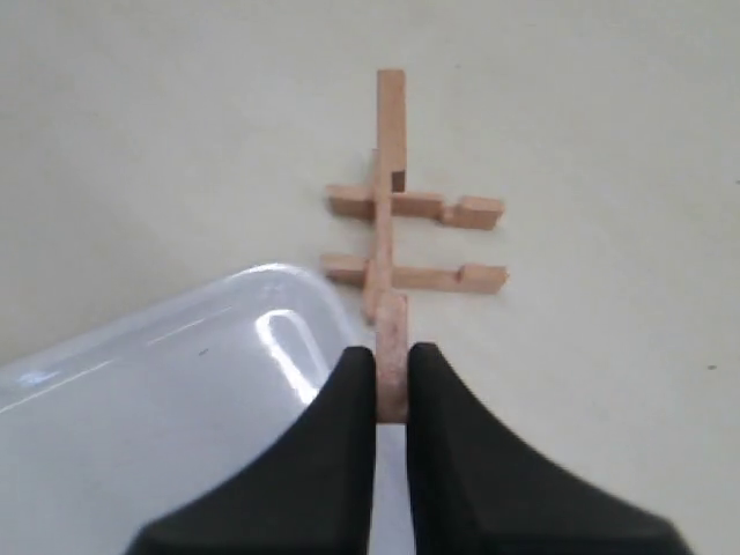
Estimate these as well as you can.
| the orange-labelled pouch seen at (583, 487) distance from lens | No orange-labelled pouch in view. |
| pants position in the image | Not in this picture. |
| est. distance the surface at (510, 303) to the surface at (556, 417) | 0.050 m. |
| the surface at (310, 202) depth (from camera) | 0.258 m. |
